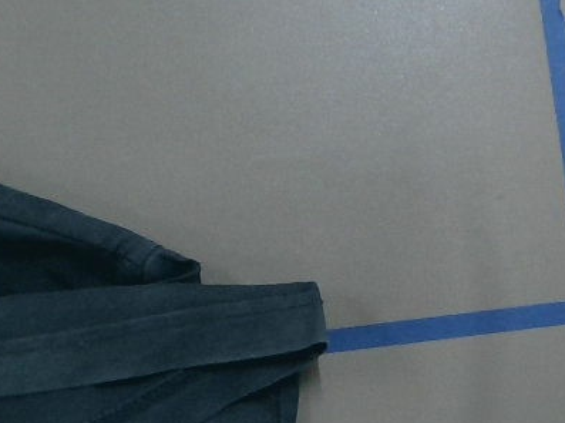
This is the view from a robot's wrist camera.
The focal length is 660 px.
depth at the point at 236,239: 11in
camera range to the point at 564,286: 11in
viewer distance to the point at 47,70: 12in
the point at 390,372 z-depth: 11in
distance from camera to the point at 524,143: 11in
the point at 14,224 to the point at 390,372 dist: 7in
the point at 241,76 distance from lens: 12in
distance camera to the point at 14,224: 11in
